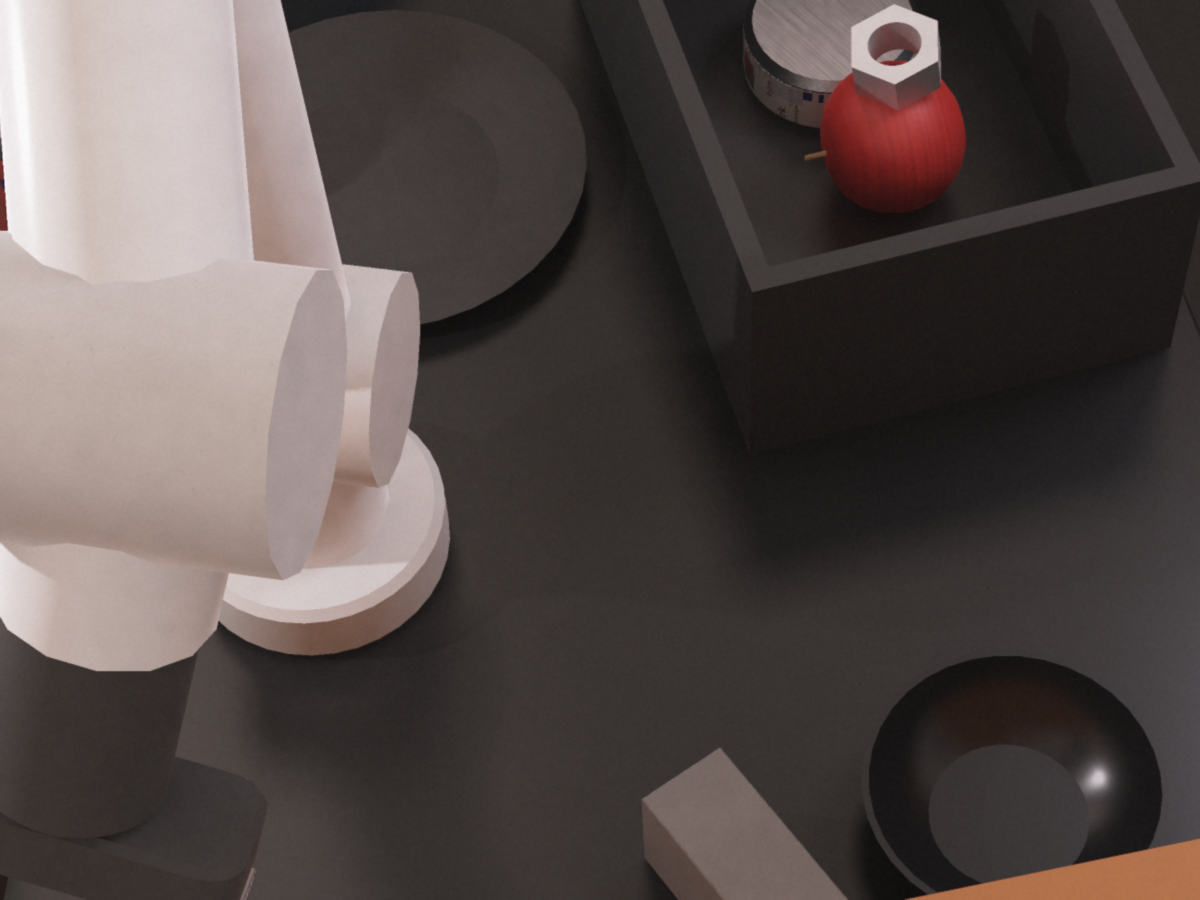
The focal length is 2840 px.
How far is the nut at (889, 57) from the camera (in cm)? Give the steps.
Physical size ≈ 3.9 cm
Edges: (852, 57), (940, 57)
Size in the image = 940 − 852 = 88 px
Depth = focal length × physical size / size in the image = 2840 × 3.9 / 88 = 125.9 cm
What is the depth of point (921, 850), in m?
1.145
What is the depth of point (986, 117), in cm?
136.6
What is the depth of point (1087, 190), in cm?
119.0
